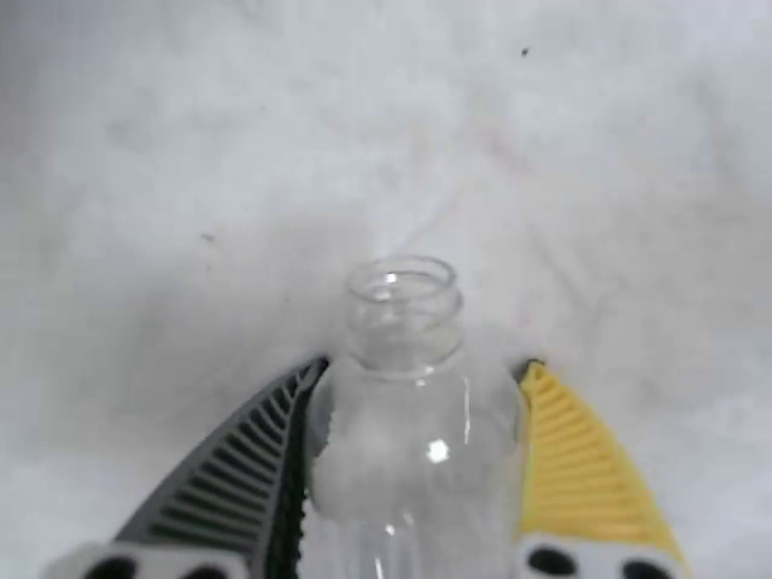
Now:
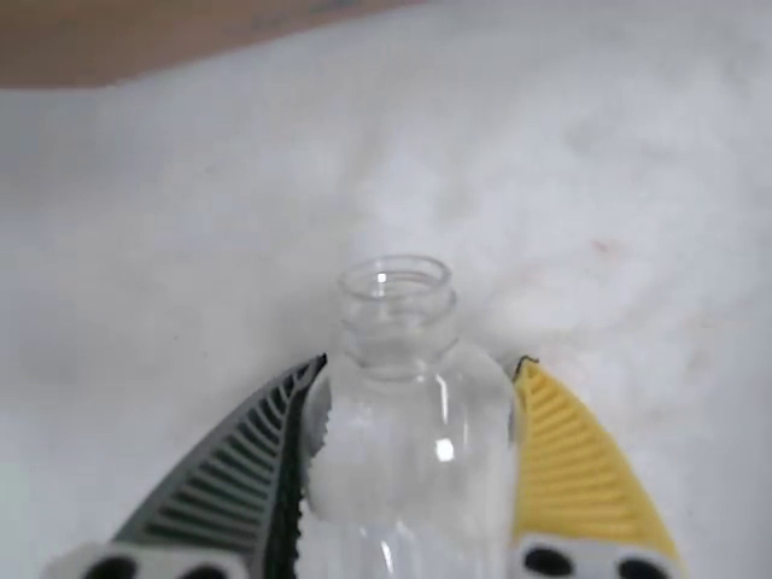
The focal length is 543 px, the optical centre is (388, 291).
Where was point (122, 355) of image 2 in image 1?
out of view
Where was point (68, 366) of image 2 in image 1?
out of view
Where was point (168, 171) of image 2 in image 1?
out of view
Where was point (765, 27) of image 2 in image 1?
out of view
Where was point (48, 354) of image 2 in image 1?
out of view
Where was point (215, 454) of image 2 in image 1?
on the gripper
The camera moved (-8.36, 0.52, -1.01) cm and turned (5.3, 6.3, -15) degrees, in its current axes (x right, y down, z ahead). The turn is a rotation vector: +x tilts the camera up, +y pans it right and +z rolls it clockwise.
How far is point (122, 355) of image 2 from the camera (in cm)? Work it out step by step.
Match in image 1: out of view, so can't triangulate
Depth ~ 14.2 cm
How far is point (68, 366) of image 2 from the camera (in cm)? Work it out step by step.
Match in image 1: out of view, so can't triangulate
Depth ~ 14.4 cm
